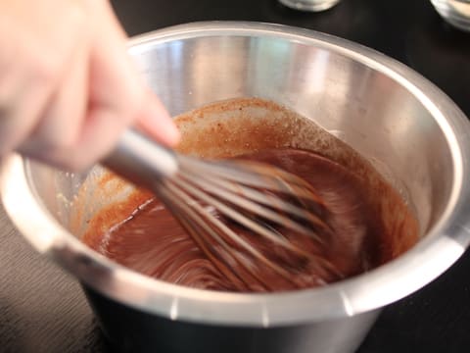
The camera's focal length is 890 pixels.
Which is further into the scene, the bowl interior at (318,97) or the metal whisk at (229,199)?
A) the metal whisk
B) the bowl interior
B
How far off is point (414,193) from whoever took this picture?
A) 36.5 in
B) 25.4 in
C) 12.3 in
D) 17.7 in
D
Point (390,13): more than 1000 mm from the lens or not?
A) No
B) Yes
A
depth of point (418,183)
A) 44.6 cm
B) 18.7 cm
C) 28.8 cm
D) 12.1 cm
A
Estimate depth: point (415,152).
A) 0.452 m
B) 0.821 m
A
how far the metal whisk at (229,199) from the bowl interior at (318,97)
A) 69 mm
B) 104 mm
B
